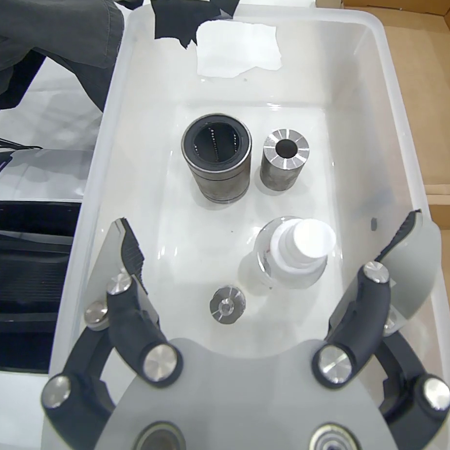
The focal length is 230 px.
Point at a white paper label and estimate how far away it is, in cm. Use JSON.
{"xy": [236, 49], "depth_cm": 20.1}
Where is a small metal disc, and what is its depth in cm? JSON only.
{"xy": [226, 306], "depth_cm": 15.5}
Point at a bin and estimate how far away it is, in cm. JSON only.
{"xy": [392, 97], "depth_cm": 15.4}
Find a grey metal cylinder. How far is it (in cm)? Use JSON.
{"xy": [285, 158], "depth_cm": 20.3}
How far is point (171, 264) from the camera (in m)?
0.21
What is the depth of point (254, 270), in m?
0.21
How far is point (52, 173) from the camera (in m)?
0.47
